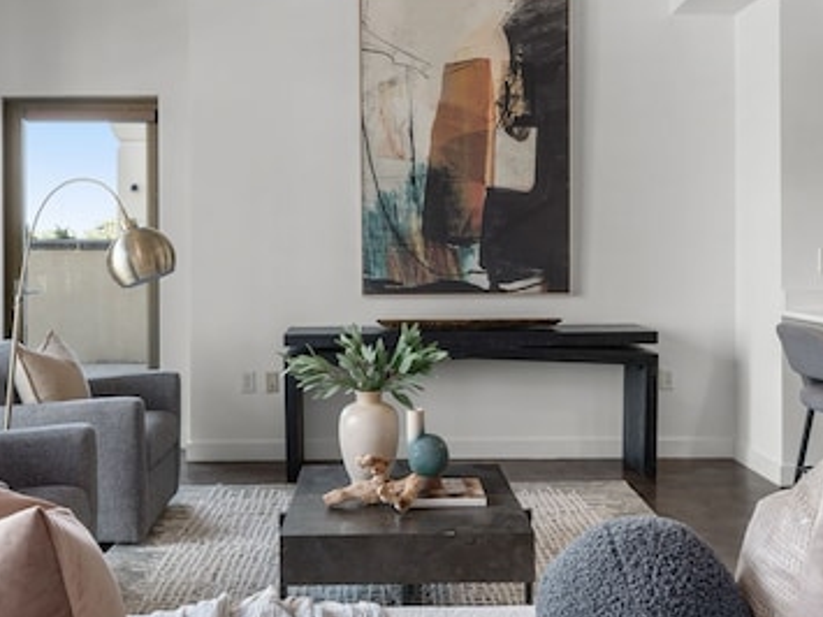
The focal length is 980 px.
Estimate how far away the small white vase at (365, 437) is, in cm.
323.6
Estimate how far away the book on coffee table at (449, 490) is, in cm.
306.4
